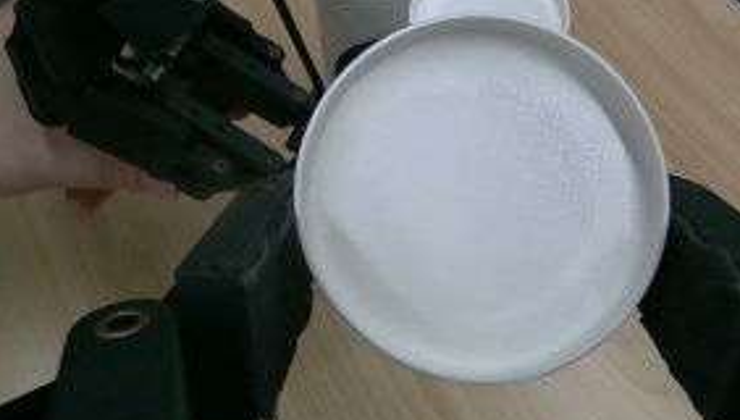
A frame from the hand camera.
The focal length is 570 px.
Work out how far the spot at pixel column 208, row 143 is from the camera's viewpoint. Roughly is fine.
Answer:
roughly 22cm
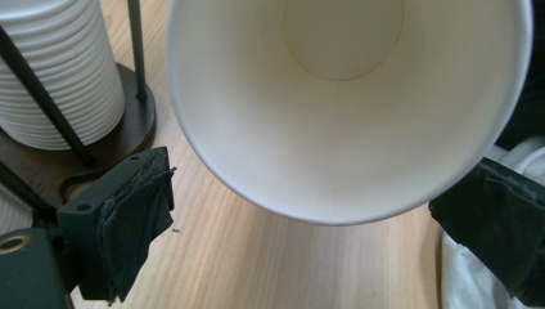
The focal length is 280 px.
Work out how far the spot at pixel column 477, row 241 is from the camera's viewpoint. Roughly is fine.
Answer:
roughly 7cm
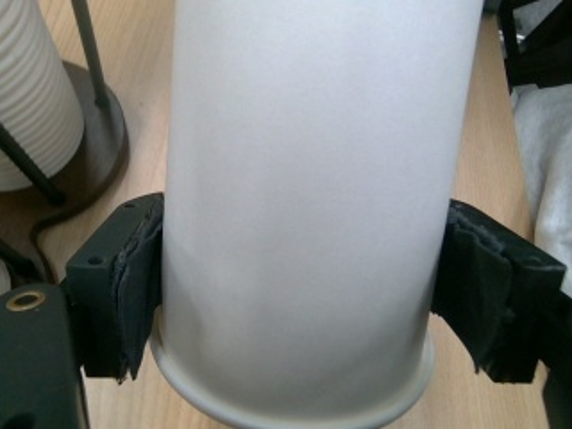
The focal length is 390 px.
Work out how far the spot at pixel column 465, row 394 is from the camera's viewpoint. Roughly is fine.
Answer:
roughly 21cm
